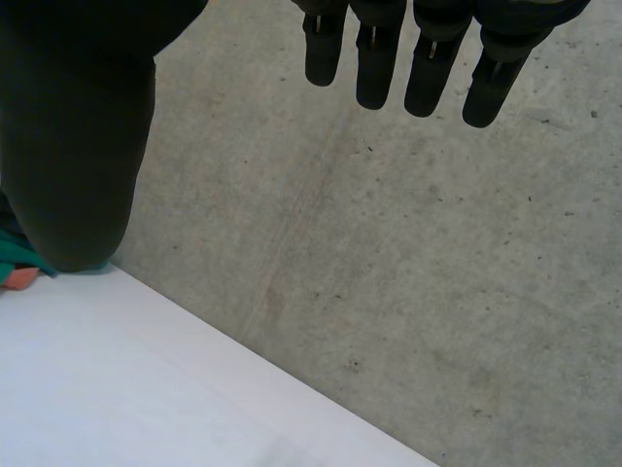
**Is pixel column 616, row 186 less than 30 centimeters out from the lens? Yes or no?**
no

**Is pixel column 550, row 96 less than 40 centimeters away from where the picture was taken? Yes or no?**
no

**Tell me how far into the scene pixel column 222, row 255 sits, measured from the camera. Tell me briefly.**
In camera coordinates, pixel column 222, row 255 has a depth of 74.9 centimeters.

**What is the direct line distance between pixel column 617, row 247 and pixel column 222, row 255? Tell me briefly.**
Between pixel column 617, row 247 and pixel column 222, row 255, the distance is 65.0 centimeters.

**What is the depth value of pixel column 617, row 247? Tell me briefly.**
The z-distance from the camera to pixel column 617, row 247 is 55.3 centimeters.

**I'm checking: pixel column 548, row 345 further than 30 centimeters from the camera? Yes or no?**
yes

**Pixel column 607, row 125 is how far from the camera? Tell me briefly.**
In this image, the depth of pixel column 607, row 125 is roughly 56.3 centimeters.

**What distance separates pixel column 281, row 321 from the camera? Tell me briefly.**
From where the picture was taken, pixel column 281, row 321 is about 70.6 centimeters away.

